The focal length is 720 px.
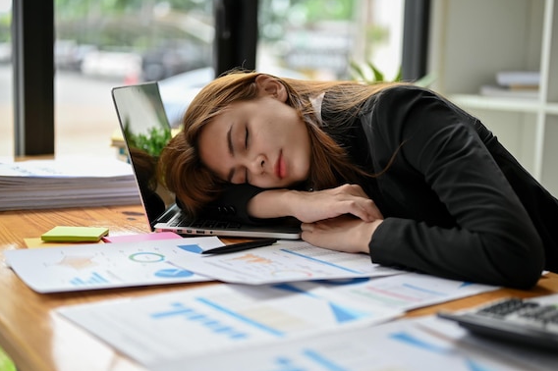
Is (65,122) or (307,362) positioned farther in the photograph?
(65,122)

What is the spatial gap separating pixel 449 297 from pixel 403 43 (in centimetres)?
203

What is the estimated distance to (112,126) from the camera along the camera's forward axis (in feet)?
7.39

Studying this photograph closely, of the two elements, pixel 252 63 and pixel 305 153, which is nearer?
pixel 305 153

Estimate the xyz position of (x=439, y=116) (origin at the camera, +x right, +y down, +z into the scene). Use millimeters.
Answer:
(246, -106, 1104)

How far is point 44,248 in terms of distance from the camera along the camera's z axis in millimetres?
1066

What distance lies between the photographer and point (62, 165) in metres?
1.60

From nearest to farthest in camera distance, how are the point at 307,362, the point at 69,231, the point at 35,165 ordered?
the point at 307,362, the point at 69,231, the point at 35,165

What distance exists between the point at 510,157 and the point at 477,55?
1.48 metres

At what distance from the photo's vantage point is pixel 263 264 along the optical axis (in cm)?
99

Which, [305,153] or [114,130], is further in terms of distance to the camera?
[114,130]

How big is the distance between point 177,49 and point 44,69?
1.54 ft

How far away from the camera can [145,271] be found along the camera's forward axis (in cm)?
96

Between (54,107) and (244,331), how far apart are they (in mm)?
1469

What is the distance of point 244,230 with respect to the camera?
1.23 metres

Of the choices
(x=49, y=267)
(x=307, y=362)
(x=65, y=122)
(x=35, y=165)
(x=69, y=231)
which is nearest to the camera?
(x=307, y=362)

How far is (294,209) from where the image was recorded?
4.01 feet

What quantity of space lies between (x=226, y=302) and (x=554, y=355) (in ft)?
1.17

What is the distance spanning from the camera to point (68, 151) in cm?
214

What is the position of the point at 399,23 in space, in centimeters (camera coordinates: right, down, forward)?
(47, -63, 280)

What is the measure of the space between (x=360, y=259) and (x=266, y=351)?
1.32 ft

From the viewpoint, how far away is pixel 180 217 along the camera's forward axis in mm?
1356

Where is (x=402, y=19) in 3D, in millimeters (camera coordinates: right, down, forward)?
(472, -638, 2761)
